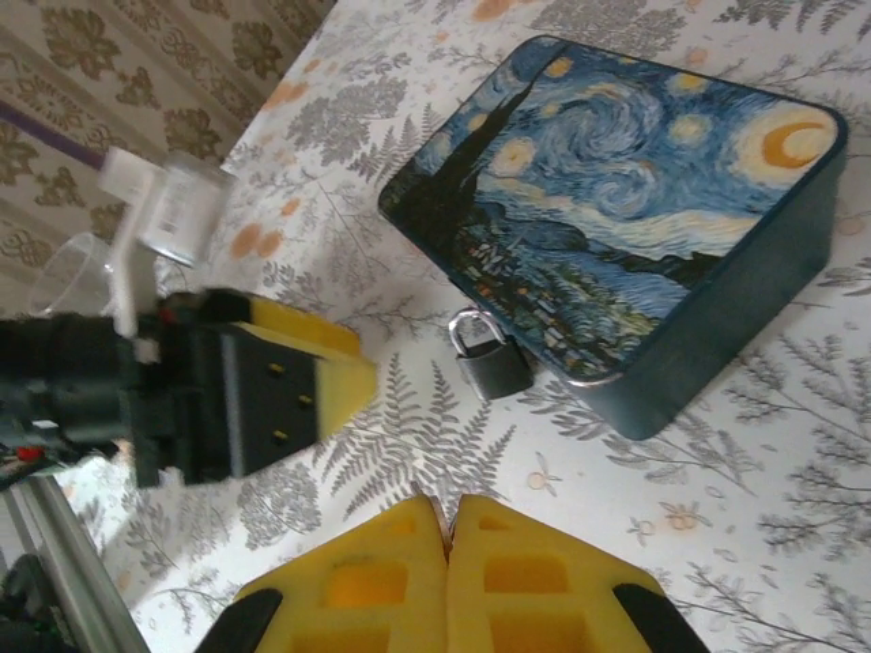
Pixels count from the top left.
The padlock stays put; if you carried the box @ (633, 210) there, would you move it right or left across the image?
A: left
B: right

A

If someone slid the box @ (633, 210) over to the padlock, would it travel up or down in the frame?
A: down
B: up

A

